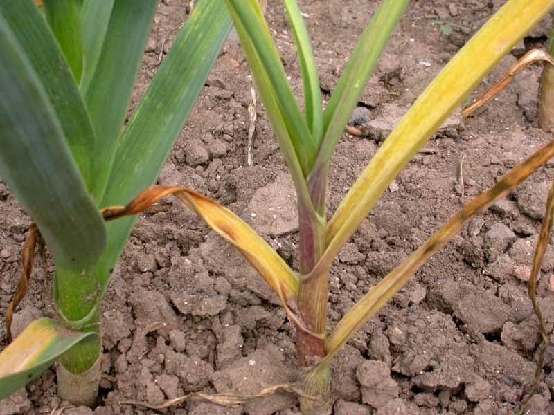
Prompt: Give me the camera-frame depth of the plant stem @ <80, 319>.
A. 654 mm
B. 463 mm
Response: A. 654 mm

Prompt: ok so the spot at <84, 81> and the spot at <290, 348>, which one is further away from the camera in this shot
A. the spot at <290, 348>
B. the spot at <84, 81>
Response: A. the spot at <290, 348>

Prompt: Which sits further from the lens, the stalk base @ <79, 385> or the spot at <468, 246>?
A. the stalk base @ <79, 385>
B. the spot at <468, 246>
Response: B. the spot at <468, 246>

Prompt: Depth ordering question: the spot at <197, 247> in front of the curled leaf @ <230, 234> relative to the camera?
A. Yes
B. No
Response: B. No

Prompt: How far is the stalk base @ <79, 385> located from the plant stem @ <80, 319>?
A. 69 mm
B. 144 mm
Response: A. 69 mm

